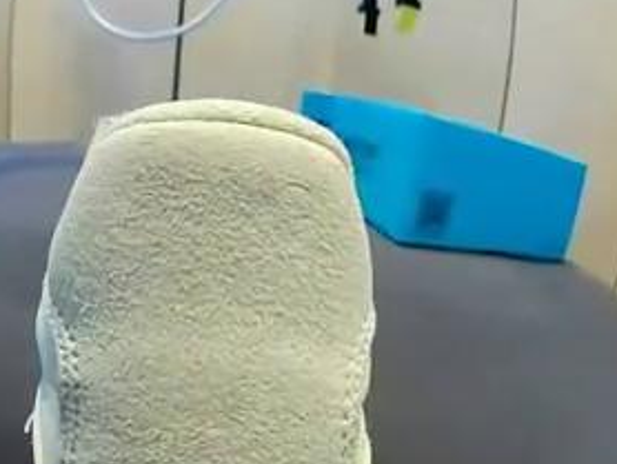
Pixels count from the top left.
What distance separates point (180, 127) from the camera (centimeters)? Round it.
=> 9 cm.
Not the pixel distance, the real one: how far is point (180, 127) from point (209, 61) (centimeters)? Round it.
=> 171 cm.
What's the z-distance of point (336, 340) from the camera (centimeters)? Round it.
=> 9 cm.
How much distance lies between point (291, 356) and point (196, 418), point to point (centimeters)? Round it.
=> 2 cm.
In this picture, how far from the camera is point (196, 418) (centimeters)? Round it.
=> 8 cm.
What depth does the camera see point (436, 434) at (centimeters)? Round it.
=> 21 cm.
